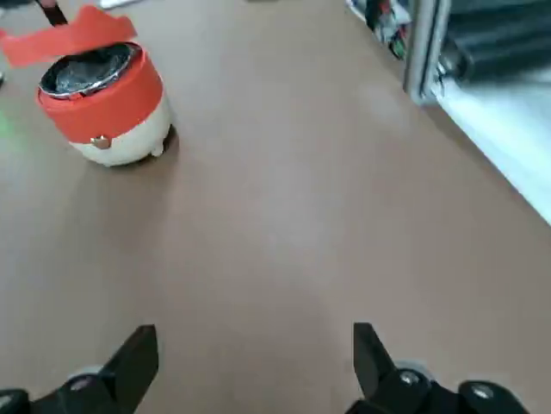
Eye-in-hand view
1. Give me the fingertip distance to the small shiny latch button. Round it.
44 cm
